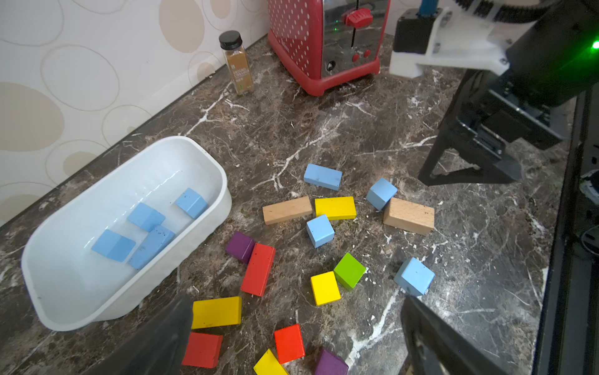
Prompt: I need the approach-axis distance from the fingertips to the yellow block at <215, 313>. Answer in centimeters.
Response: 10.5 cm or so.

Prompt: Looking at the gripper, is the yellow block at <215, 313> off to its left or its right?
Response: For the yellow block at <215, 313>, it's left.

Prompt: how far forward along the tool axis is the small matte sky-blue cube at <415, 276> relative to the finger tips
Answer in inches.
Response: The small matte sky-blue cube at <415, 276>: 4.7 in.

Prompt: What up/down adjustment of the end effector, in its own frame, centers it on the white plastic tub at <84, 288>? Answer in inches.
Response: The up/down offset of the white plastic tub at <84, 288> from the tool axis, in gripper coordinates, is 6.5 in down.

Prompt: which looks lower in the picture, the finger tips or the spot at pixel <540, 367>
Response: The spot at pixel <540, 367> is lower in the picture.

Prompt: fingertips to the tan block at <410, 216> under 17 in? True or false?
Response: true

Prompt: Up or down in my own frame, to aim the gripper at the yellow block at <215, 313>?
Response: For pointing at the yellow block at <215, 313>, the required vertical shift in the gripper frame is down.

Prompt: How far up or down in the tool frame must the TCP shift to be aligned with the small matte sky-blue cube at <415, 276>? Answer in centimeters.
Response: The gripper's vertical error to the small matte sky-blue cube at <415, 276>, expressed in its own frame, is 11.9 cm down.

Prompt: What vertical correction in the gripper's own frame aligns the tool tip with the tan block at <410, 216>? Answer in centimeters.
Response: In the gripper frame, the vertical correction needed to align with the tan block at <410, 216> is 7.9 cm down.

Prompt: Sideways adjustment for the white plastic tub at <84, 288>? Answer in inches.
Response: For the white plastic tub at <84, 288>: 11.9 in left.

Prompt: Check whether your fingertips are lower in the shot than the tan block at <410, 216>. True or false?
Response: True.

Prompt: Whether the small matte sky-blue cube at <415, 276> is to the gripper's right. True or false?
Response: true

